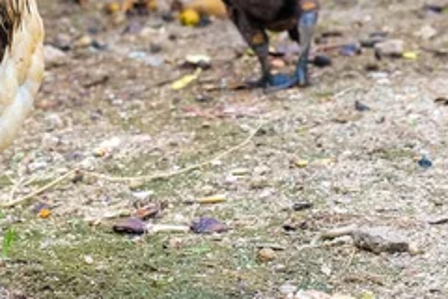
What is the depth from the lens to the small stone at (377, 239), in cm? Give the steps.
Edges: (352, 241), (409, 242)
Physical size across the line of sight ≈ 18.2 cm
Size in pixels = √((409 - 352)² + (242 - 241)²) = 57 px
Focal length ≈ 1440 px
Distance = focal length · physical size / size in pixels = 1440 · 18.2 / 57 = 459.8 cm
